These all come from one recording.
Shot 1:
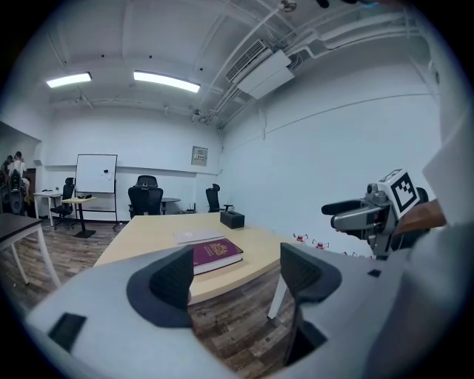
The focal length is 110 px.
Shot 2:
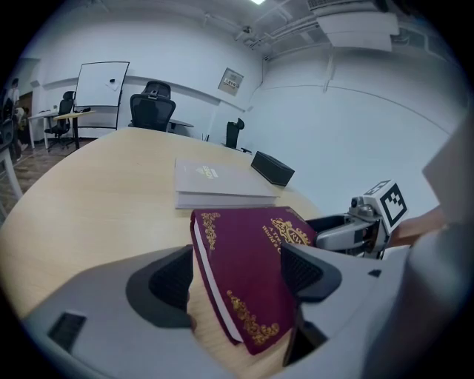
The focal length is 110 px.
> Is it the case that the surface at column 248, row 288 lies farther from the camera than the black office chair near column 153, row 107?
no
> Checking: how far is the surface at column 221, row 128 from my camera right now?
2.59 meters
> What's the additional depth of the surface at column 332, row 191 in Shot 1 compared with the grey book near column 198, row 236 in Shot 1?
0.52 meters
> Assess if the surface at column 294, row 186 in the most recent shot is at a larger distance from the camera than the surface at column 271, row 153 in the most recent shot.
no
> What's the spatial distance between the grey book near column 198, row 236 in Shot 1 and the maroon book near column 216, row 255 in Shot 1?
0.21 meters
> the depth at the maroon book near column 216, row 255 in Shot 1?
0.39 meters
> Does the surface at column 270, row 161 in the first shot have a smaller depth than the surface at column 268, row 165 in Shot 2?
no
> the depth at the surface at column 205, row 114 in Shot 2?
2.30 meters
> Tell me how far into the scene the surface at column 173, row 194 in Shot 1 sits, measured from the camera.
2.85 meters
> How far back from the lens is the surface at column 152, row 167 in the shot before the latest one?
2.43 meters
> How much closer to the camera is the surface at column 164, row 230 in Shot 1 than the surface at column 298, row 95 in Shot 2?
0.73 meters
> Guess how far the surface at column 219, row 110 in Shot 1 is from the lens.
2.50 meters
